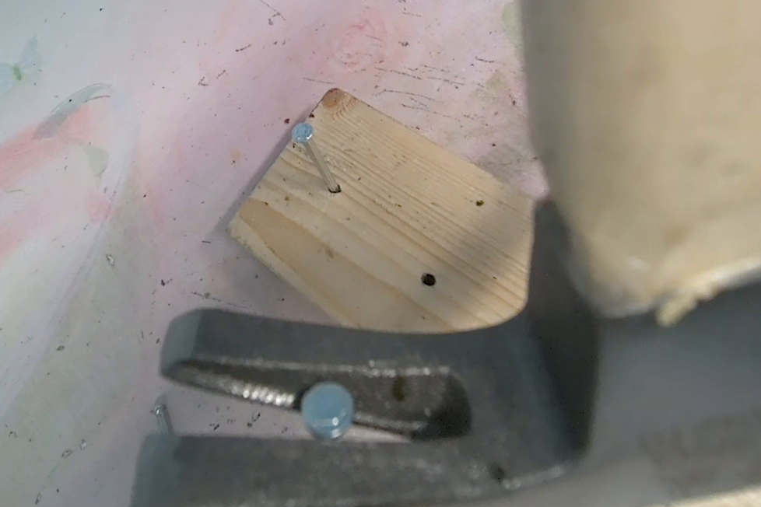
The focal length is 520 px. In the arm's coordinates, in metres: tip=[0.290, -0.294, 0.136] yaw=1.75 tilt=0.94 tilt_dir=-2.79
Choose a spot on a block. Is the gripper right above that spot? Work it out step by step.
Block: at (411, 236)
Going straight down, the gripper lands at: (406, 471)
Offset right in the picture ≈ 0.012 m
Offset up in the picture ≈ 0.075 m
Picture right, in the arm's axes = (cos(yaw), sin(yaw)) = (cos(1.75), sin(1.75)) = (-0.178, 0.984)
Picture up, in the arm's axes = (-sin(yaw), cos(yaw)) = (-0.984, -0.178)
Move = offset right * picture right + offset up * picture up = 0.012 * (-0.178, 0.984) + 0.075 * (-0.984, -0.178) = (-0.076, -0.002) m
Target = tip + move = (0.290, -0.294) + (-0.076, -0.002) = (0.214, -0.296) m
Distance to move = sqrt((-0.076)^2 + (-0.002)^2) = 0.076 m
Lined up (within 0.02 m)? 0.076 >= 0.02, so no
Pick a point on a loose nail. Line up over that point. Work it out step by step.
Loose nail: at (162, 413)
Going straight down, the gripper lands at: (406, 471)
Offset right in the picture ≈ -0.108 m
Offset up in the picture ≈ 0.023 m
Picture right, in the arm's axes = (cos(yaw), sin(yaw)) = (cos(1.75), sin(1.75)) = (-0.178, 0.984)
Picture up, in the arm's axes = (-sin(yaw), cos(yaw)) = (-0.984, -0.178)
Move = offset right * picture right + offset up * picture up = -0.108 * (-0.178, 0.984) + 0.023 * (-0.984, -0.178) = (-0.003, -0.110) m
Target = tip + move = (0.290, -0.294) + (-0.003, -0.110) = (0.287, -0.404) m
Distance to move = sqrt((-0.003)^2 + (-0.110)^2) = 0.110 m
Lined up before the move (within 0.02 m)? 0.110 >= 0.02, so no
